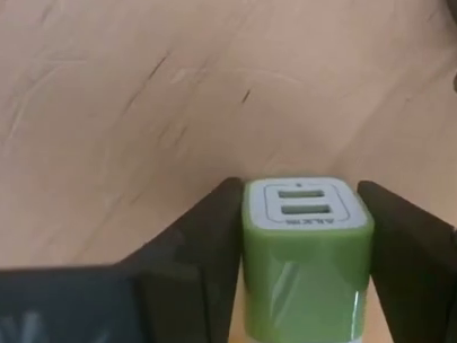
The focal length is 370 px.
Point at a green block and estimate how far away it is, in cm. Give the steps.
Position in the image: (306, 217)
Endpoints: (244, 261), (369, 261)
Span in the image = 369 - 244 = 125 px
True span ≈ 2.8 cm
Depth = focal length * true span / span in the image = 370 * 2.8 / 125 = 8.3 cm
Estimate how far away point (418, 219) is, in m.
0.08
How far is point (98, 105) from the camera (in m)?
0.09
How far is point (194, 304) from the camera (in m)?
0.06
